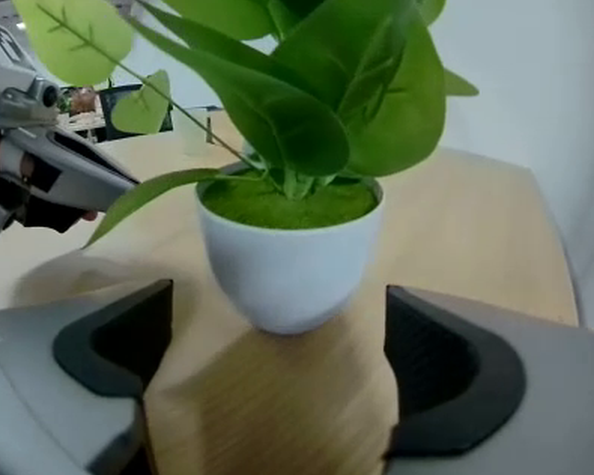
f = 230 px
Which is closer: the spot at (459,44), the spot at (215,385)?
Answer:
The spot at (215,385).
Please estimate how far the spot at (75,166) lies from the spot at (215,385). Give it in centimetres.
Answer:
15.5 centimeters.
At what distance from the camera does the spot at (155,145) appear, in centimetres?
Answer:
51.3 centimeters.
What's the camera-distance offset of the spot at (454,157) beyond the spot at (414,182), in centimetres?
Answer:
14.1 centimeters.
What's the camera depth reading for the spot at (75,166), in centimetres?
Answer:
10.3 centimeters.
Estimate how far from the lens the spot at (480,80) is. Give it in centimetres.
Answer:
41.2 centimeters.
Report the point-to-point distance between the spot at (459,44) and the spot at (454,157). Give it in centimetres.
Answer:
31.7 centimeters.
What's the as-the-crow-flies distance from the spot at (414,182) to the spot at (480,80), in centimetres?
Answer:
43.2 centimeters.
